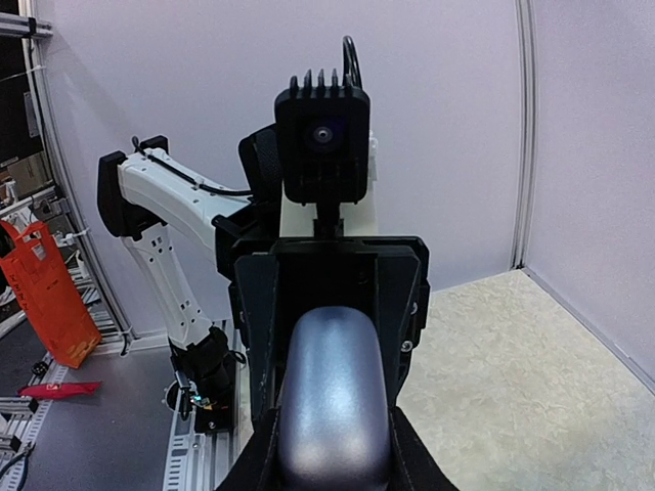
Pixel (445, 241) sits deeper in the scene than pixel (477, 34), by 20.0 cm.
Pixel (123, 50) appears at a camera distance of 49.9 cm.
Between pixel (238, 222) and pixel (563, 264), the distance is 73.2 cm.
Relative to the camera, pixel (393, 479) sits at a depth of 7.0 cm.
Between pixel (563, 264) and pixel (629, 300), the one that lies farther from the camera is pixel (563, 264).
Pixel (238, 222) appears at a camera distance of 28.9 cm.
